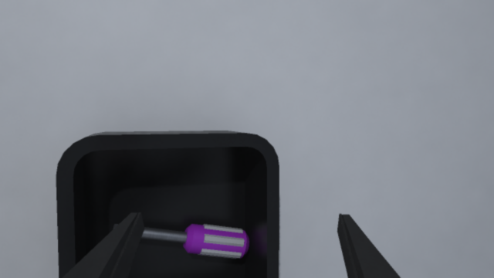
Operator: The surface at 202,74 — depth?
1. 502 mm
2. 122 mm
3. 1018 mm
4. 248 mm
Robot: 4
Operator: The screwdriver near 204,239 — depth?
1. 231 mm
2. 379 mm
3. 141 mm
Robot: 1
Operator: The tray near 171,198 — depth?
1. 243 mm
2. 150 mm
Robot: 1
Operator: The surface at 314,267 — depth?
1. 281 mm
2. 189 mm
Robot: 1
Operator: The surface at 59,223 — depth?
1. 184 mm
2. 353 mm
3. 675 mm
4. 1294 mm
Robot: 1
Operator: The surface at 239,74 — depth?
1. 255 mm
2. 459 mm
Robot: 1
